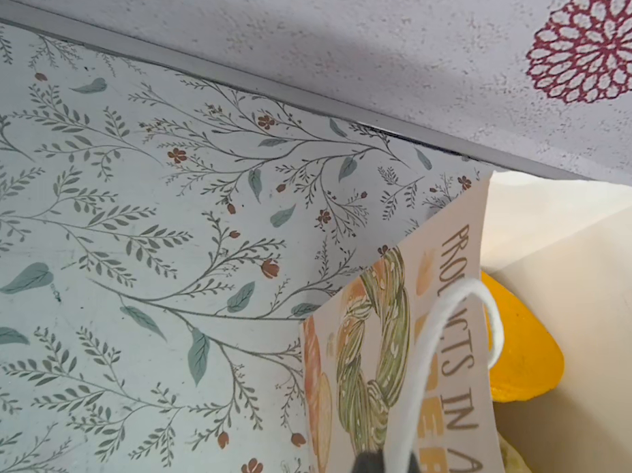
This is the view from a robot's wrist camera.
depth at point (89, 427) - 347 mm.
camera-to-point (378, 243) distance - 460 mm.
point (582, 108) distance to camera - 516 mm.
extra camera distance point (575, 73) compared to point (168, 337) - 91 mm.
